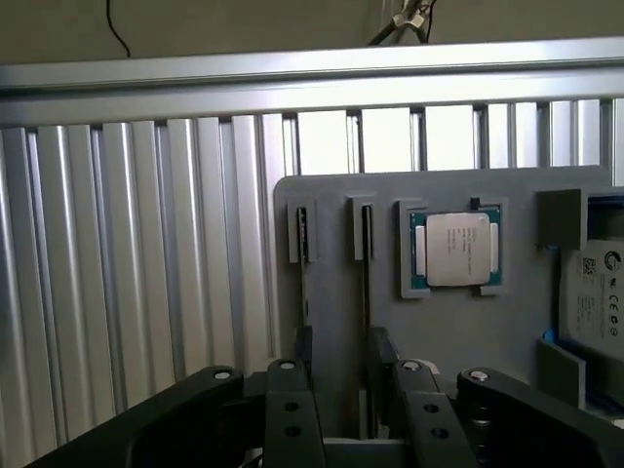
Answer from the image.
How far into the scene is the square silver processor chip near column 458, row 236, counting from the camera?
22.3 cm.
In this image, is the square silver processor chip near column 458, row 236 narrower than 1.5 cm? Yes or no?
No.
